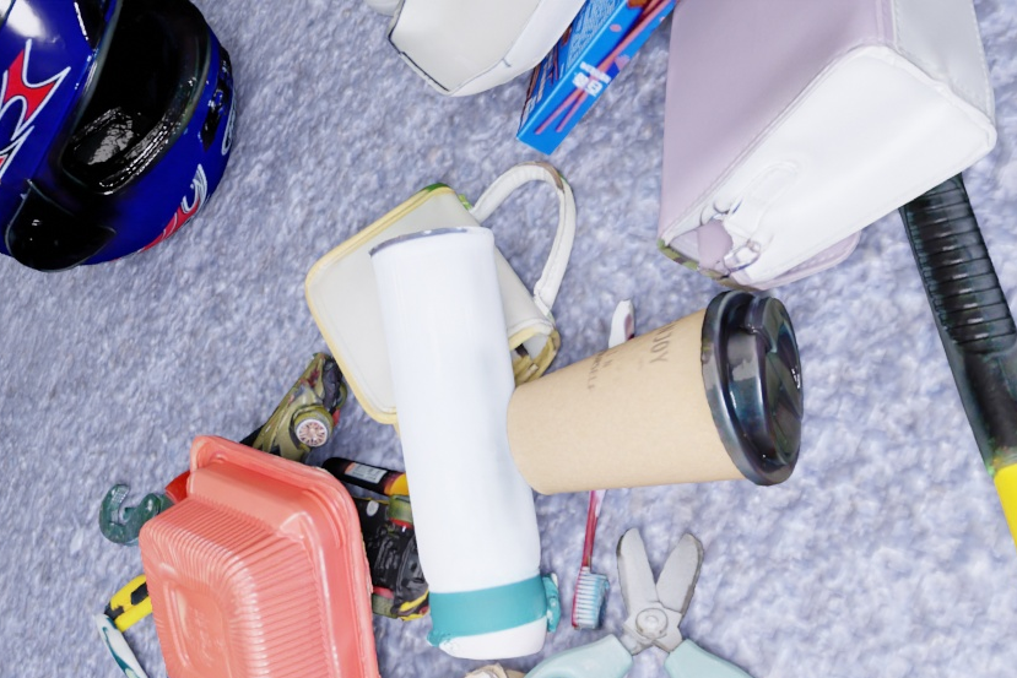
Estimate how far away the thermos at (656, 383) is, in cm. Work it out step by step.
Edge pixels: (508, 403), (803, 394)
Actual size parallel to the image plane ≈ 14.4 cm
Apparent size = √((803 − 508)² + (403 − 394)²) = 295 px
Focal length ≈ 1130 px
Depth = focal length × actual size / apparent size = 1130 × 14.4 / 295 = 55.2 cm
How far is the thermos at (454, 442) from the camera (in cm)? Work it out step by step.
Edge pixels: (435, 230), (500, 660)
Actual size parallel to the image plane ≈ 23.1 cm
Apparent size = √((500 − 435)² + (660 − 230)²) = 435 px
Depth = focal length × actual size / apparent size = 1130 × 23.1 / 435 = 60.0 cm
